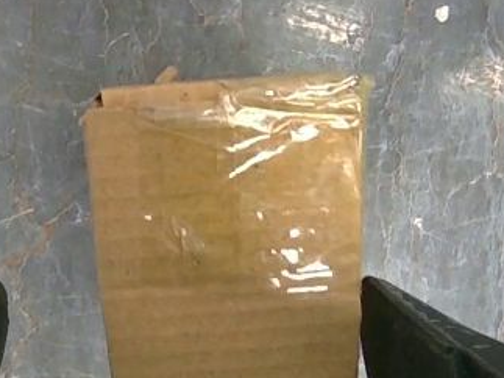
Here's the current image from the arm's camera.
Q: how far are the fingertips from the box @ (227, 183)?
A. 44 millimetres
B. 70 millimetres
A

